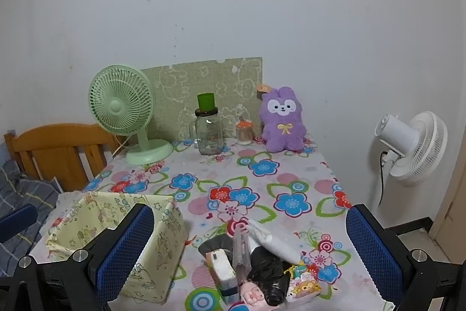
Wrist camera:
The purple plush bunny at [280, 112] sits 28in from the camera.
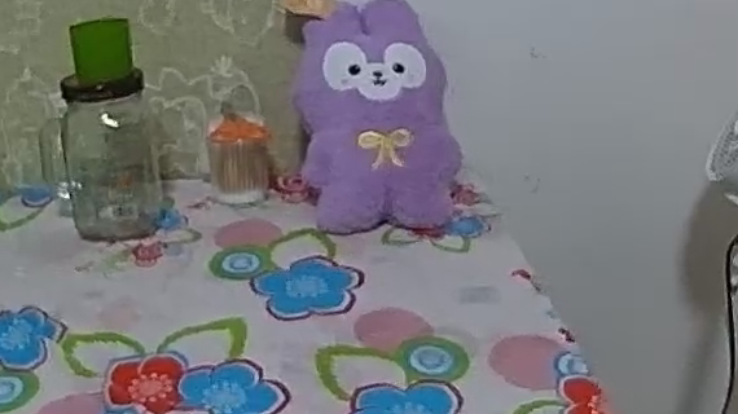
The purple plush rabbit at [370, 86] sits 27in from the camera.
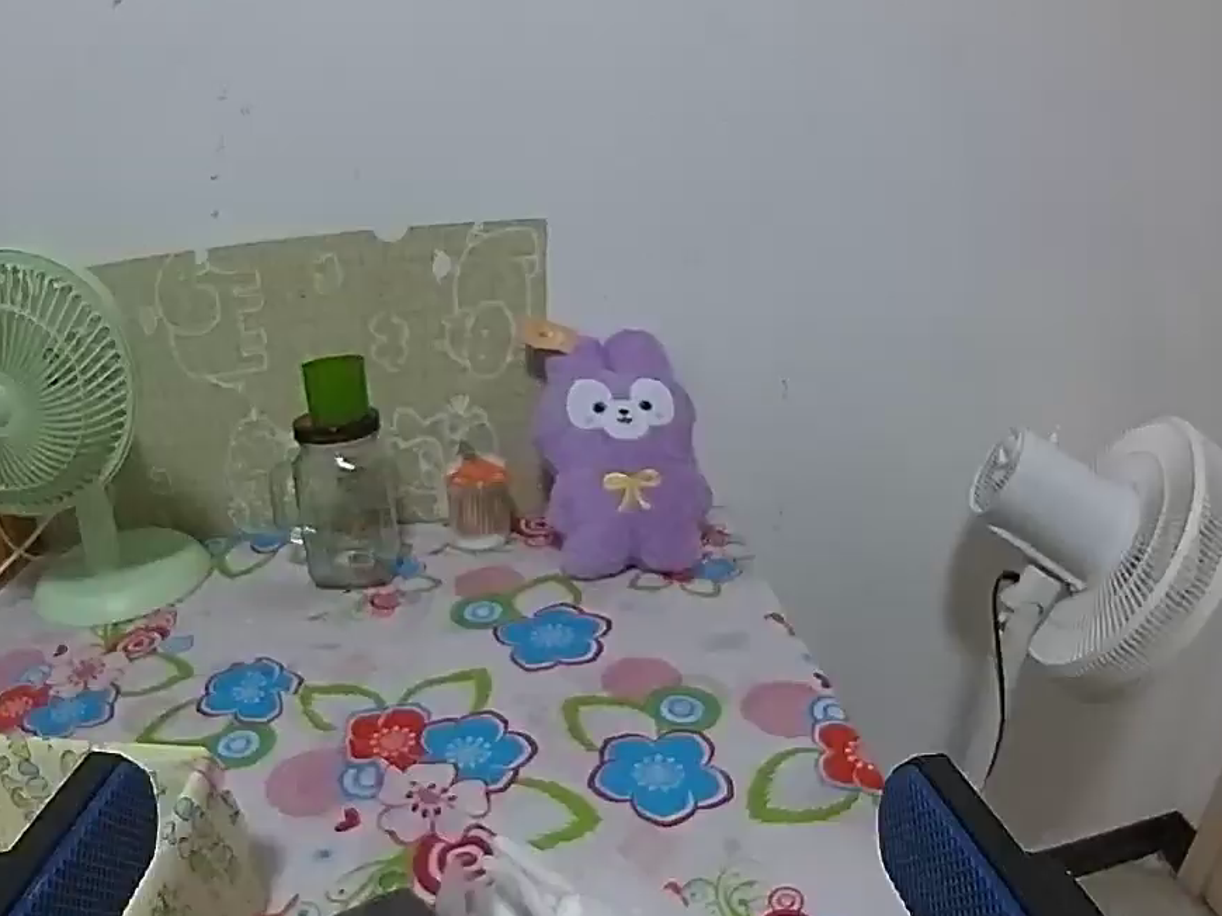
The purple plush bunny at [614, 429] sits 28in from the camera.
